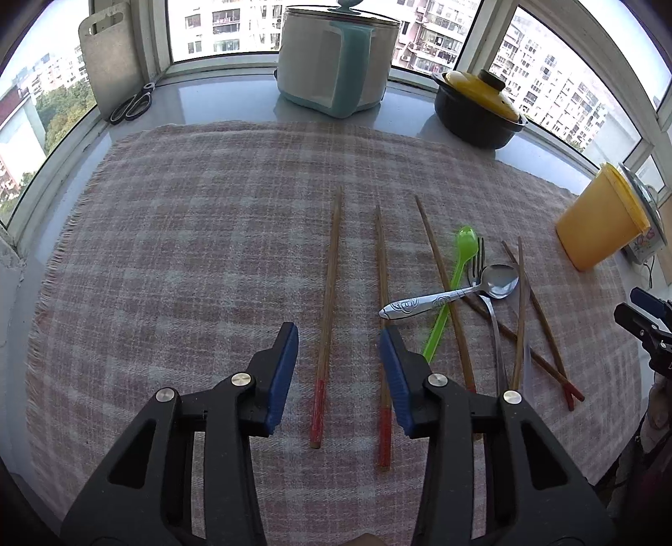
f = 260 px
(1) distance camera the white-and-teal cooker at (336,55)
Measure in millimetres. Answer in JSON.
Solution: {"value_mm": 229}
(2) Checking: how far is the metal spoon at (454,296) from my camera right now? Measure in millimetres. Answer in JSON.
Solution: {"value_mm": 191}
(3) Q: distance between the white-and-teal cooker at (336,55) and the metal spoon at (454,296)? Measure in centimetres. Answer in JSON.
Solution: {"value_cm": 28.9}
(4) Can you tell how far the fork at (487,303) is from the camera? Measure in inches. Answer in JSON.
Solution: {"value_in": 8.1}
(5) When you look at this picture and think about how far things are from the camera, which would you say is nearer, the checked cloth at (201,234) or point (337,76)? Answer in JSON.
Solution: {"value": "checked cloth at (201,234)"}
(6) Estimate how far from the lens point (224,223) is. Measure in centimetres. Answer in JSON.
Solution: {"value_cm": 20.9}
